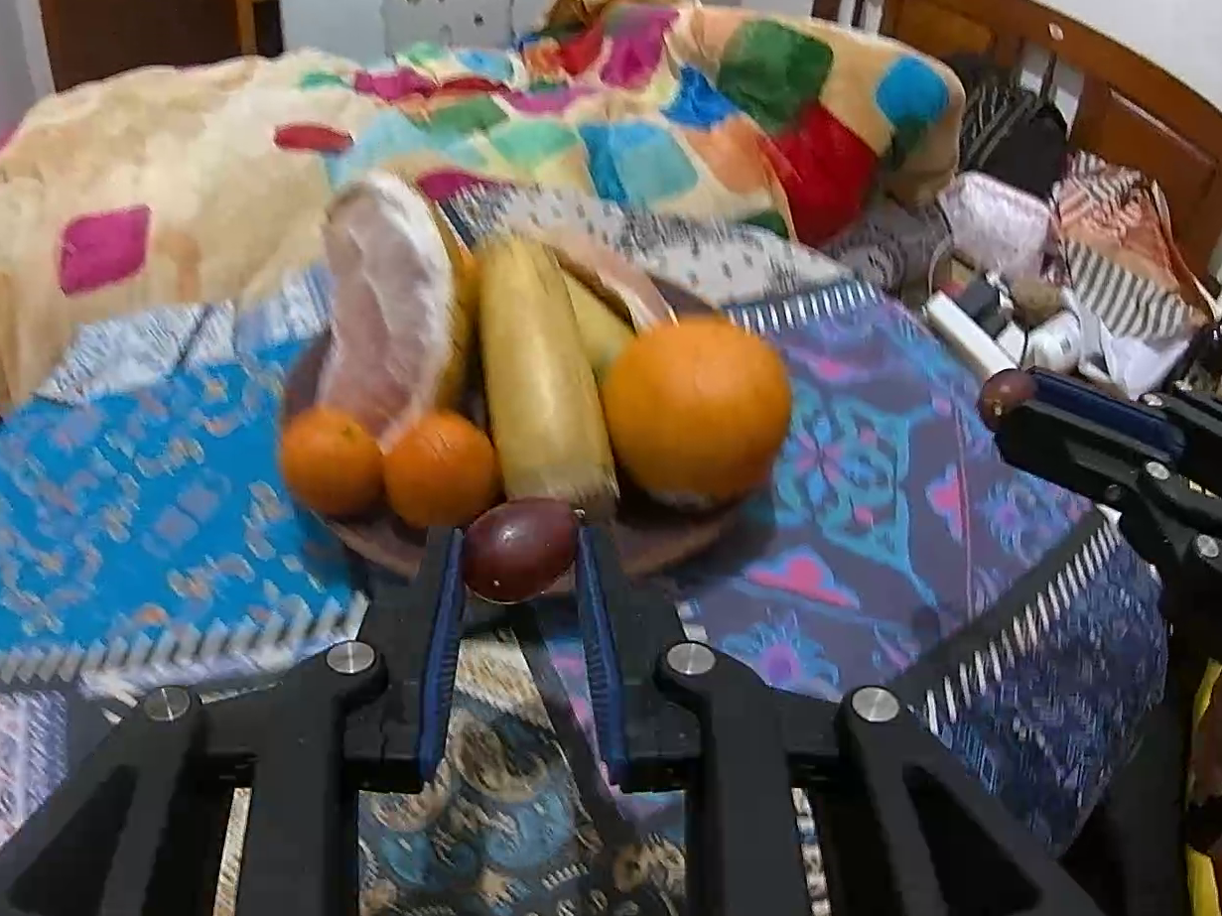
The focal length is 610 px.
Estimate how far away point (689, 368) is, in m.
0.18
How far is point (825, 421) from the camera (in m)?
0.24
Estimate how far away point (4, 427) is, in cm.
25.6
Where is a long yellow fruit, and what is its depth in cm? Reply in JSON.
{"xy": [546, 417], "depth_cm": 17.8}
